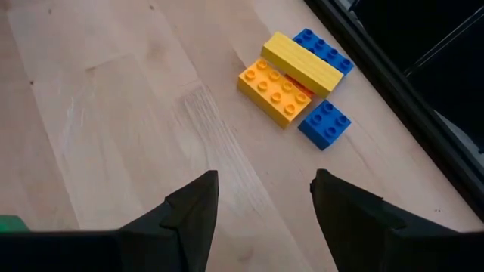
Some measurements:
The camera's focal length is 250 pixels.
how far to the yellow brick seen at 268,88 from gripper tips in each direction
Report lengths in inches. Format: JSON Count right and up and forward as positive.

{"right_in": 0.5, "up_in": 0.8, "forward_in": 4.9}

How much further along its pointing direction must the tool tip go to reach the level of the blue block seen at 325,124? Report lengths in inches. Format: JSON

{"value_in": 4.4}

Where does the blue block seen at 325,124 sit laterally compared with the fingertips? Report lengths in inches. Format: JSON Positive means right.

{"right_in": 2.5}

